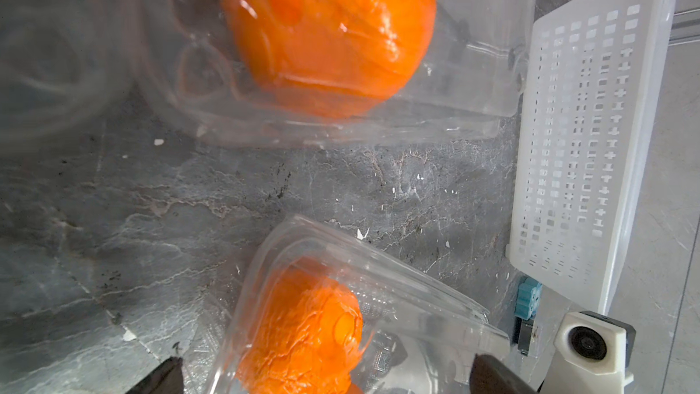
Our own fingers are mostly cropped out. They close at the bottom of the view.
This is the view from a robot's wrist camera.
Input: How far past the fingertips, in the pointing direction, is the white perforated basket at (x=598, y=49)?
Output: 24.3 cm
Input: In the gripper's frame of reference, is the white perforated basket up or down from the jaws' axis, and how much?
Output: 9.1 cm up
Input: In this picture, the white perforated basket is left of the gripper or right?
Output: Right
